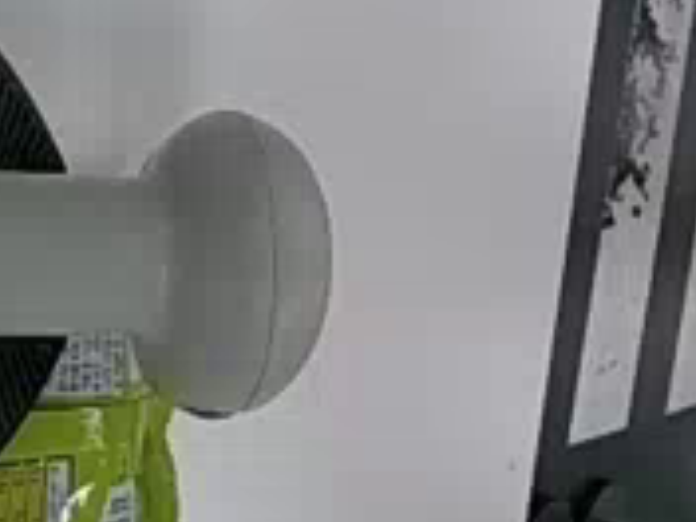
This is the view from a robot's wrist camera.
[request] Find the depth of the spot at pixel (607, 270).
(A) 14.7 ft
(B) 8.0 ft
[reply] (B) 8.0 ft
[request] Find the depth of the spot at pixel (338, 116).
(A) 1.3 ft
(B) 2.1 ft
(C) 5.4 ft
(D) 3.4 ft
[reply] (A) 1.3 ft
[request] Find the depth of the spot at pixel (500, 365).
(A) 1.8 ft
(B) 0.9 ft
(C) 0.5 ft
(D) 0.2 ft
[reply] (A) 1.8 ft
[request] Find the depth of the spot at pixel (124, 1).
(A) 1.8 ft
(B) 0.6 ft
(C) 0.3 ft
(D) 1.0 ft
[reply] (D) 1.0 ft
